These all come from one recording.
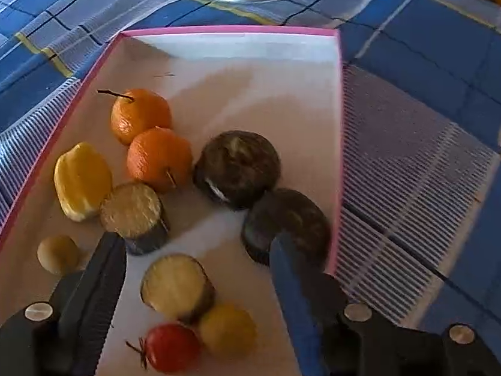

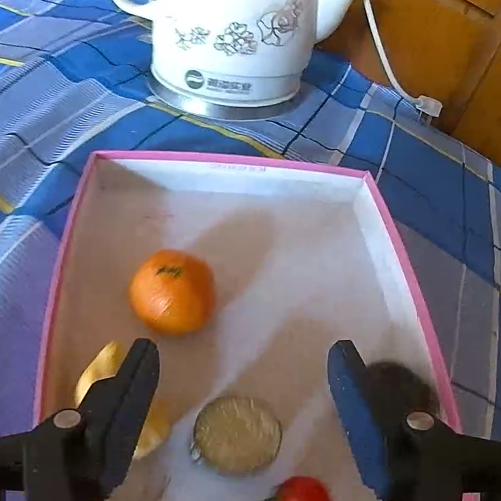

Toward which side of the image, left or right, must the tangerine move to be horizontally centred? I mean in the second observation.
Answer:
right
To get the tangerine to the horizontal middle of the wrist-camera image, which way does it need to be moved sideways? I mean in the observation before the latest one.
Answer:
right
